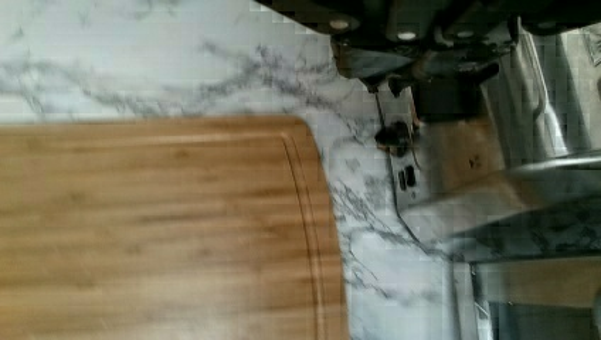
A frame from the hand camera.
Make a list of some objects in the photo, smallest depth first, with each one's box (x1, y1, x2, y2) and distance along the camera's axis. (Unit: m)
1. stainless steel sink: [472, 256, 601, 340], 0.267 m
2. wooden cutting board: [0, 116, 349, 340], 0.339 m

